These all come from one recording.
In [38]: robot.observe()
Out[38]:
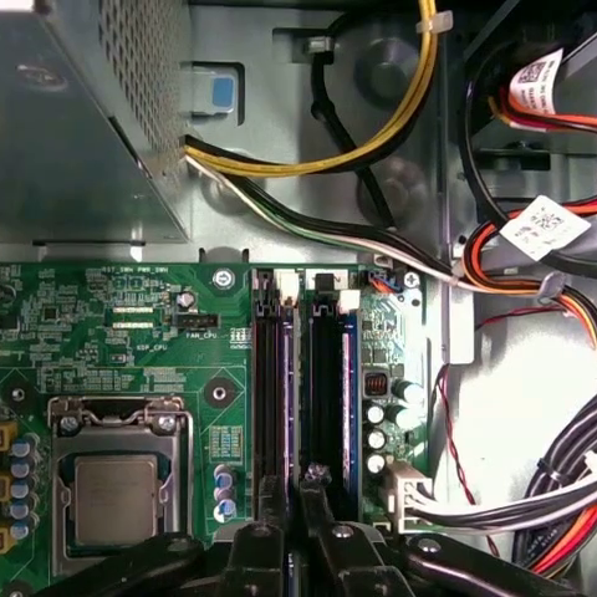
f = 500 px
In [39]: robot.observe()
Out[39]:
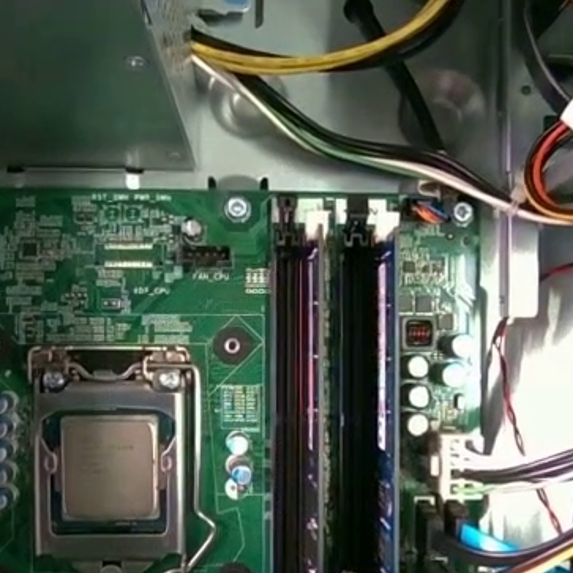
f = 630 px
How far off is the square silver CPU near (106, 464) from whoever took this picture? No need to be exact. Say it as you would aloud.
Nineteen centimetres.
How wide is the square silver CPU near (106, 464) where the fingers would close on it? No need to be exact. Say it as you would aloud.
Three centimetres.
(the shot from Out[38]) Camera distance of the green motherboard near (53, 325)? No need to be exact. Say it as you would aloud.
Nineteen centimetres.
